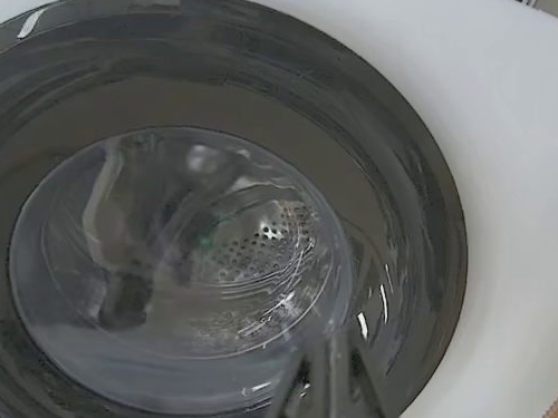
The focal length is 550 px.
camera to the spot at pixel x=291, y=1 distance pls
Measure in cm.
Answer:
44.0 centimeters
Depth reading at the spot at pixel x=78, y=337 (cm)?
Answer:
55.3 centimeters
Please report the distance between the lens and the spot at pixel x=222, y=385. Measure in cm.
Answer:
59.3 centimeters
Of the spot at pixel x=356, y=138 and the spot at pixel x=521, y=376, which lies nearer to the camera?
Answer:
the spot at pixel x=356, y=138
